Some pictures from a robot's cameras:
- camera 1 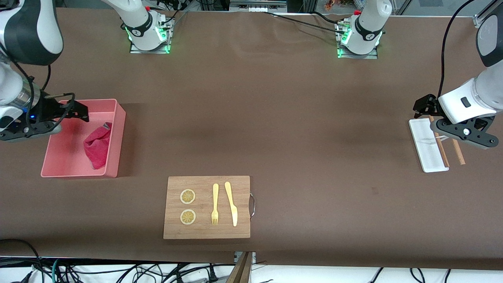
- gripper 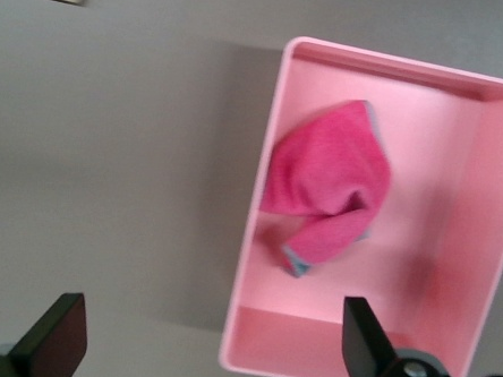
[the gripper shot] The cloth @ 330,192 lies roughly 29 cm from the fingertips.
